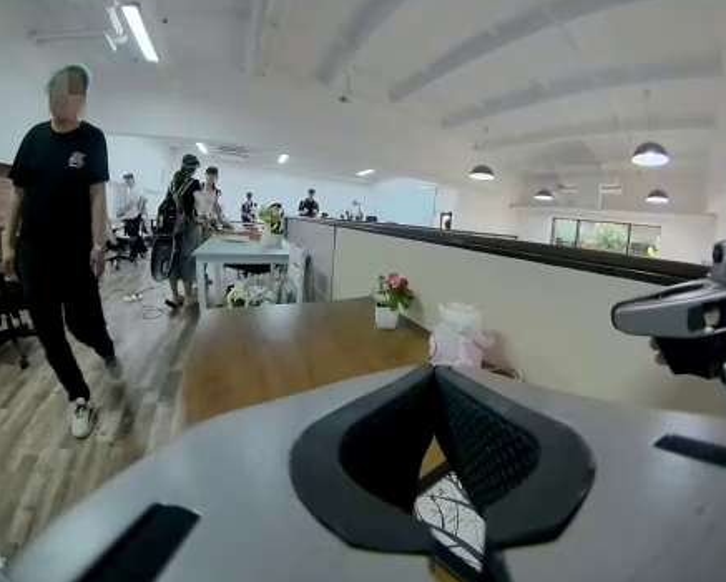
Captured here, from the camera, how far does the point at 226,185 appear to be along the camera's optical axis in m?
4.544

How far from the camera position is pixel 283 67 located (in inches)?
126.44

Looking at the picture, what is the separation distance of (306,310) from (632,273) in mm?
854

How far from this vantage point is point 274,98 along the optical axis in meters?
3.647

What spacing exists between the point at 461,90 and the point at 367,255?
4.121m

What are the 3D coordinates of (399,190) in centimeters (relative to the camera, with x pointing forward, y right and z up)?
(522.8, 75.8, 223.6)

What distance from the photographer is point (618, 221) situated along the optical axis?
3.266 meters

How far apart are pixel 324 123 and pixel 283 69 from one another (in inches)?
48.23

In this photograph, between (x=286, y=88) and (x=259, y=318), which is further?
(x=286, y=88)

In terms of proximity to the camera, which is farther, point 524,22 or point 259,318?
point 524,22

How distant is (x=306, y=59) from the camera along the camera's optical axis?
9.748ft

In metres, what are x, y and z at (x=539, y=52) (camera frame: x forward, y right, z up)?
(1.753, 2.111, 3.055)

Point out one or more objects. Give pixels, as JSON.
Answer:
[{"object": "person", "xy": [62, 255]}]

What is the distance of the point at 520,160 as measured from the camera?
437.1 centimetres

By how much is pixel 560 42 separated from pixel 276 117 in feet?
15.013

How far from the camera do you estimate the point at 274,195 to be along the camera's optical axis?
488.2cm

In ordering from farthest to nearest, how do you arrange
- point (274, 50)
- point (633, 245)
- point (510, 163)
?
1. point (510, 163)
2. point (633, 245)
3. point (274, 50)

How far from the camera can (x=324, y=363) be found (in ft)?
1.829
